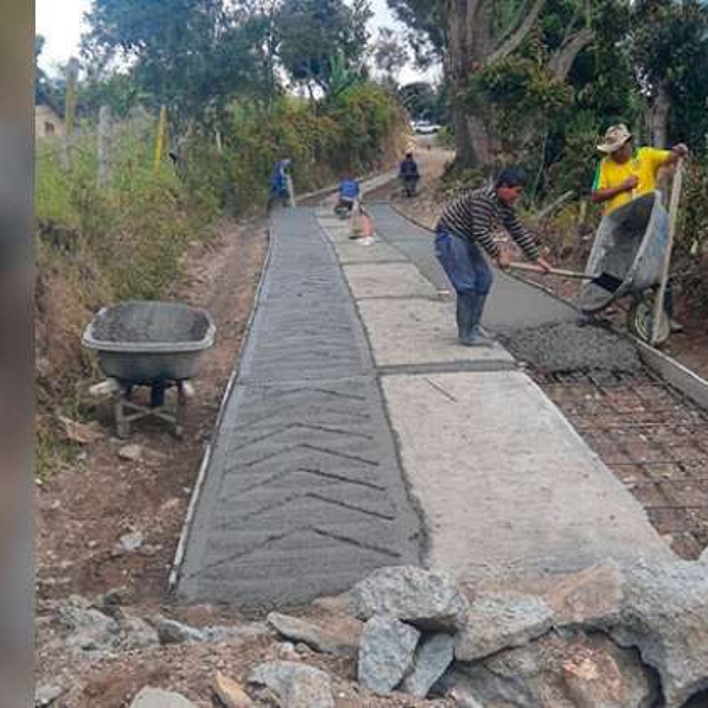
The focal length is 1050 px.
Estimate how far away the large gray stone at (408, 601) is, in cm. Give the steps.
Opposite edges: (351, 589), (466, 607)
True span ≈ 36.2 cm
Apparent span = sqrt((466 - 351)^2 + (607 - 589)^2) = 116 px
Depth = focal length * true span / apparent span = 1050 * 36.2 / 116 = 327.7 cm
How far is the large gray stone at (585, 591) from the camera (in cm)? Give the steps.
Opposite edges: (545, 596), (625, 596)
True span ≈ 24.9 cm
Apparent span = 625 - 545 = 80 px
Depth = focal length * true span / apparent span = 1050 * 24.9 / 80 = 326.8 cm
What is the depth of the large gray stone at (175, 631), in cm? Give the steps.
Opposite edges: (153, 624), (205, 637)
True span ≈ 17.9 cm
Apparent span = sqrt((205 - 153)^2 + (637 - 624)^2) = 54 px
Depth = focal length * true span / apparent span = 1050 * 17.9 / 54 = 348.1 cm
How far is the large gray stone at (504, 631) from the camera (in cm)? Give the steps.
Opposite edges: (456, 646), (553, 612)
True span ≈ 30.7 cm
Apparent span = sqrt((553 - 456)^2 + (646 - 612)^2) = 103 px
Depth = focal length * true span / apparent span = 1050 * 30.7 / 103 = 313.0 cm
